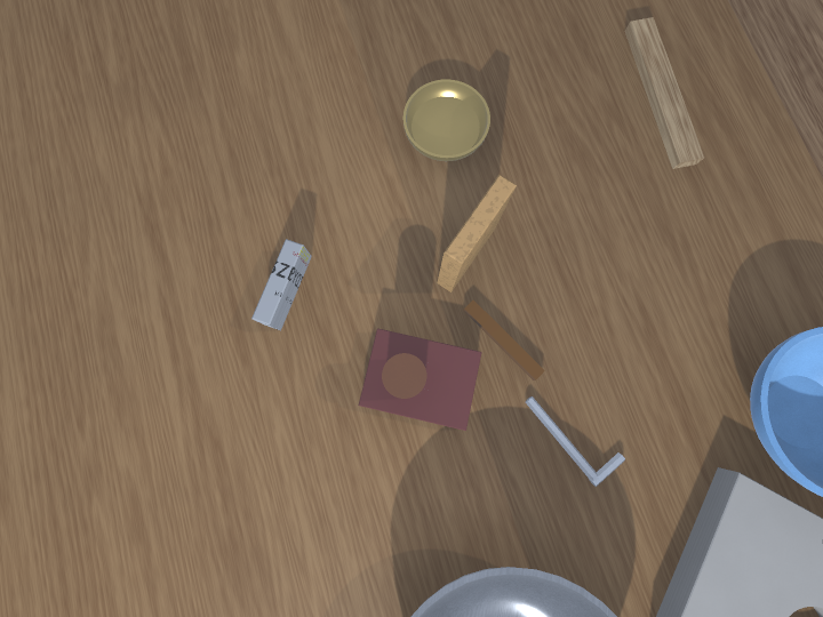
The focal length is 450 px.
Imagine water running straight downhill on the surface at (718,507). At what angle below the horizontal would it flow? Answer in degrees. 89°.
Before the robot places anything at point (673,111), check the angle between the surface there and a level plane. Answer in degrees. 0°.
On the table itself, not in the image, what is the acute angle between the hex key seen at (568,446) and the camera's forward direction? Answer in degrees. 38°.
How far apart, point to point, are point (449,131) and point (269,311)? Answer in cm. 17 centimeters.
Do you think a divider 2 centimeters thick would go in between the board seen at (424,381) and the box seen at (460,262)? Yes.
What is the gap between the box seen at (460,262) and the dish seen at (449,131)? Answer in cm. 4 centimeters.
